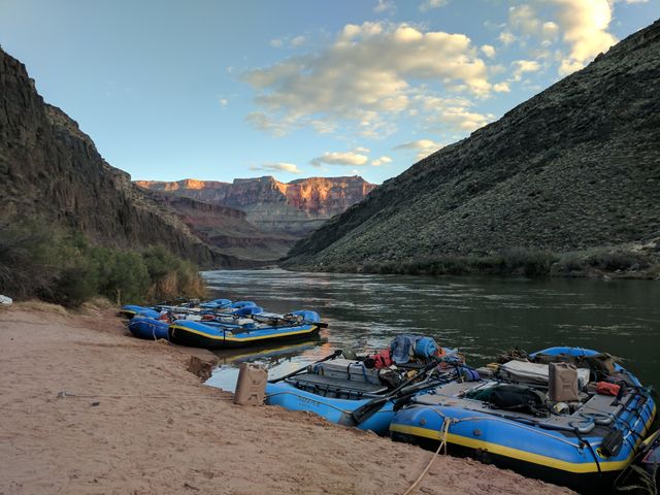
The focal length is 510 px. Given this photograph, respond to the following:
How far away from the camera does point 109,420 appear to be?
22.0ft

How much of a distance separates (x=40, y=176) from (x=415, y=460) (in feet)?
135

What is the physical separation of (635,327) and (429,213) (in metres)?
51.5

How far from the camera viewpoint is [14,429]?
19.2ft

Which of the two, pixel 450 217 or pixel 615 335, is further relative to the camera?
pixel 450 217

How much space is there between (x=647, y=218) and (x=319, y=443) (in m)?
44.8

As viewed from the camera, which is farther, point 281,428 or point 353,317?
point 353,317

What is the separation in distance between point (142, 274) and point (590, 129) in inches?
1979

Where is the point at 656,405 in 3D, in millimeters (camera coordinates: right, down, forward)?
(6353, 3081, 9938)

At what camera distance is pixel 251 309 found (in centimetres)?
2259

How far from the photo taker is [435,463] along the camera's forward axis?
625 cm

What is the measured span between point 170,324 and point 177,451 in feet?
37.7

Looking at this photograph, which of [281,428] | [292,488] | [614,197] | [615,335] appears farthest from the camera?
[614,197]

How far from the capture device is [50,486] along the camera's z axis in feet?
14.5

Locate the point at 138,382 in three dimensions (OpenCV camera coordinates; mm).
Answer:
(-3557, 2502, 9492)

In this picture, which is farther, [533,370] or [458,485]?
[533,370]

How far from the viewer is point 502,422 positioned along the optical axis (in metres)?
6.93

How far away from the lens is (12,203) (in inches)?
1094

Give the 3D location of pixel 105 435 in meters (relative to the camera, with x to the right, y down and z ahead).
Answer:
(-2.66, 2.23, 6.05)

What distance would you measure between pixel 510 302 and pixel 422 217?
43913mm

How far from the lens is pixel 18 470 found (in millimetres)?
4684

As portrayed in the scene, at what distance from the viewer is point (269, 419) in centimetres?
775

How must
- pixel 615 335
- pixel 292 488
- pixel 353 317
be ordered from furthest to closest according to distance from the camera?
pixel 353 317 → pixel 615 335 → pixel 292 488
